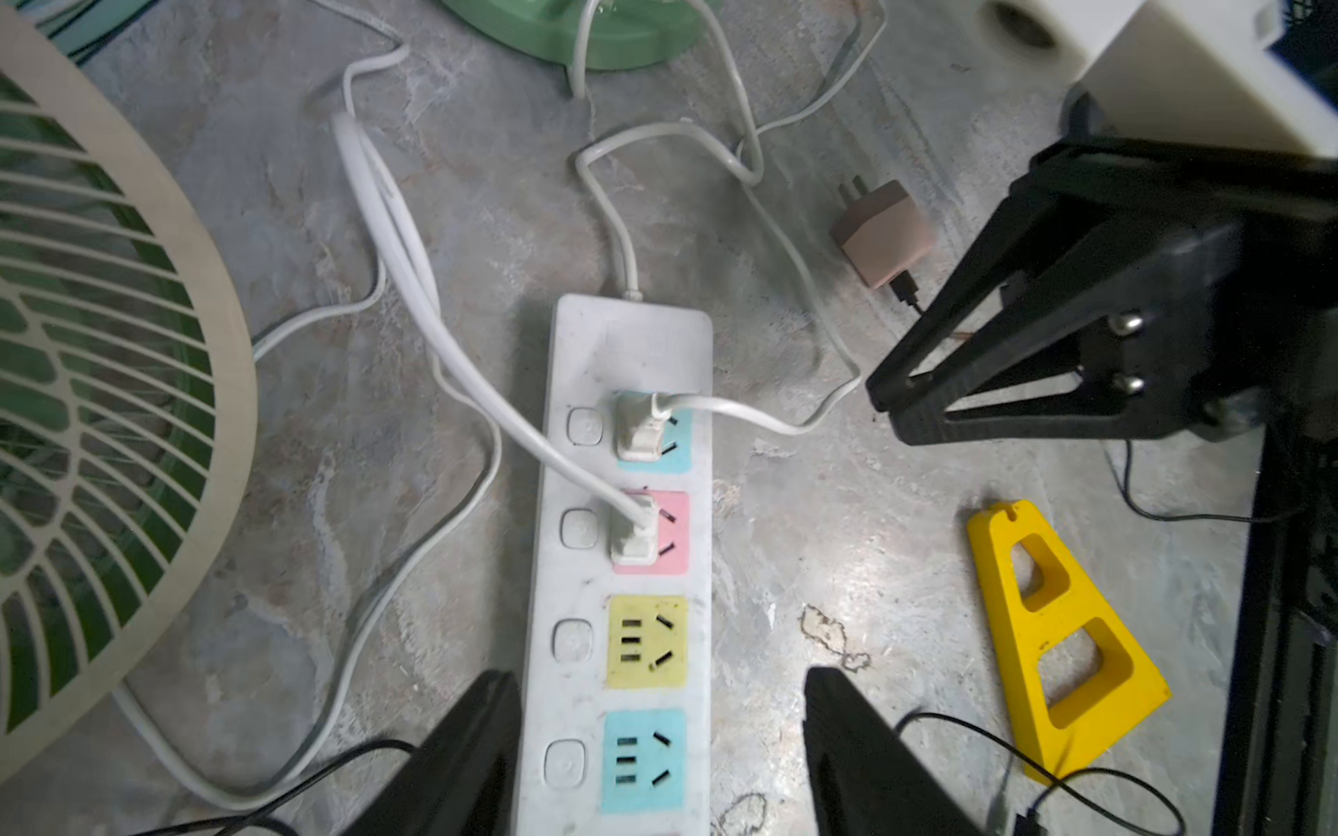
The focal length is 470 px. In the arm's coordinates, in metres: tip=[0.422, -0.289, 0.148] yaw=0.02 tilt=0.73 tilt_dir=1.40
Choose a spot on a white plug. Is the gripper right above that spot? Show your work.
White plug: at (634, 541)
Going straight down, the gripper lands at: (618, 619)
Error right in the image ≈ 0.005 m
Error up in the image ≈ 0.029 m
Image right, in the arm's axes = (cos(yaw), sin(yaw)) = (cos(0.02), sin(0.02)) = (1.000, 0.020)
Image up, in the arm's axes = (-sin(yaw), cos(yaw)) = (-0.020, 1.000)
Move = error right · image right + error up · image up = 0.005 · (1.000, 0.020) + 0.029 · (-0.020, 1.000) = (0.004, 0.029) m
Target = tip + move = (0.422, -0.289) + (0.004, 0.029) = (0.426, -0.260) m
Distance to move = √(0.004² + 0.029²) = 0.029 m
Lined up (within 0.02 m)? 0.029 ≥ 0.02, so no
